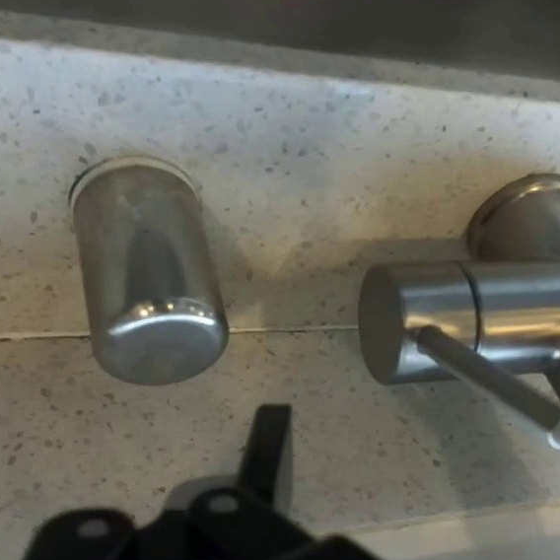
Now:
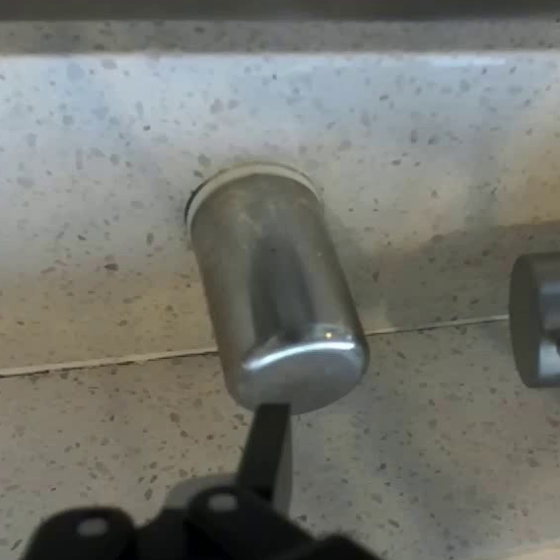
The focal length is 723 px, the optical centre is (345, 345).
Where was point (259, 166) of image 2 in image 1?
[142, 158]
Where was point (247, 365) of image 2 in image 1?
[112, 330]
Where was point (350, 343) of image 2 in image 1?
[211, 320]
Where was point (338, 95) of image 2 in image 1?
[216, 102]
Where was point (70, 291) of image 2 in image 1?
out of view
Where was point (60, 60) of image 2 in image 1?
out of view
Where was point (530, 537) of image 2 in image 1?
[372, 518]
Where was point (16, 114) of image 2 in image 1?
out of view
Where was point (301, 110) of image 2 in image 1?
[182, 112]
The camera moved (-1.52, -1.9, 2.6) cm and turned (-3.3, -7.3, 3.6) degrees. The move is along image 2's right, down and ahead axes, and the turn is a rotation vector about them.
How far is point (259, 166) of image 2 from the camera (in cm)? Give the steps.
In image 1: (142, 158)
Lens distortion: small
Without the rotation = (142, 158) rotated by (3.3, 7.3, -3.6) degrees = (224, 129)
Parallax in y = 129 − 166 = -37 px
Pixels from centre = 129 − 345 = -216 px
Depth = (focal length × move down − pixels from centre × move ahead) ÷ parallax = (723 × (-1.9) − (-216) × 2.6) ÷ (-37) = (-1373.7 − (-561.6)) ÷ (-37) = -812.1 ÷ (-37) = 21.9 cm
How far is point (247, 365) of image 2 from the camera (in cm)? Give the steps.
In image 1: (112, 330)
Lens distortion: small
Without the rotation = (112, 330) rotated by (3.3, 7.3, -3.6) degrees = (208, 301)
Parallax in y = 301 − 365 = -64 px
Pixels from centre = 301 − 345 = -44 px
Depth = (focal length × move down − pixels from centre × move ahead) ÷ parallax = (723 × (-1.9) − (-44) × 2.6) ÷ (-64) = (-1373.7 − (-114.4)) ÷ (-64) = -1259.3 ÷ (-64) = 19.7 cm
